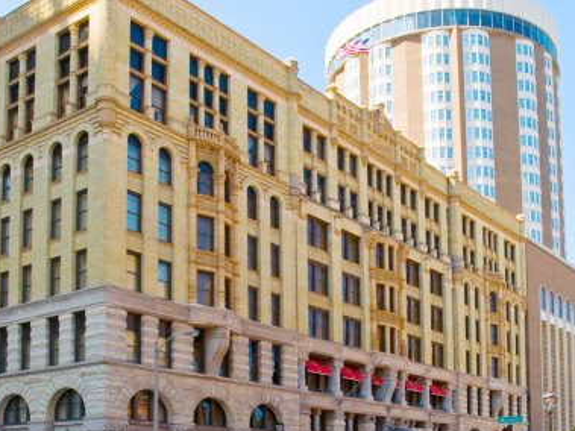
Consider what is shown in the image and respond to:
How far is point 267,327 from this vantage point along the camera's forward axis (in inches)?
2627

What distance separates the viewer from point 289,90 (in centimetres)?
7364

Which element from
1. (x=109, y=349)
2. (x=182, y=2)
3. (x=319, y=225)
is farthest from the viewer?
(x=319, y=225)

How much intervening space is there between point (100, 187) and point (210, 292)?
34.1 ft

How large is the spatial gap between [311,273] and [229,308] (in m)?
12.6

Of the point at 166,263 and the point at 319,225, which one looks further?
the point at 319,225

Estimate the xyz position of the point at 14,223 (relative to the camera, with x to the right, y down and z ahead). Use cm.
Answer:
(-1576, 48, 6093)

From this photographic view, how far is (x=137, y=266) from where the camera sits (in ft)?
188

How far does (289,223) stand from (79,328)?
19.8 m

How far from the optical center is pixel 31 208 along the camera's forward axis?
2374 inches

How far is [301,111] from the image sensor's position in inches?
2954

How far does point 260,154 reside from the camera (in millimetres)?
69430

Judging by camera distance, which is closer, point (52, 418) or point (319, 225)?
point (52, 418)

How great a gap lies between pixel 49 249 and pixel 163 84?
1160 centimetres

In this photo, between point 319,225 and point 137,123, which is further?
point 319,225

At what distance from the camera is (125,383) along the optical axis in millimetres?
54333

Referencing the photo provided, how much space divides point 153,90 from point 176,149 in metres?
3.62

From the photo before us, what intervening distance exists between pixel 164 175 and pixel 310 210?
1648cm

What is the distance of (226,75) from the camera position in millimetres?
67243

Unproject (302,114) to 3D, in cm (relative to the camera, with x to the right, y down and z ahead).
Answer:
(106, -713, 7536)

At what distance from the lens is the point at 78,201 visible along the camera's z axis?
57.4m

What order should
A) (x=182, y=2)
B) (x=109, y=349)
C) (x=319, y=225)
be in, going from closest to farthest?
1. (x=109, y=349)
2. (x=182, y=2)
3. (x=319, y=225)

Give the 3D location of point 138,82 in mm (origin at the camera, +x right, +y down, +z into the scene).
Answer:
(-8363, -7466, 59632)
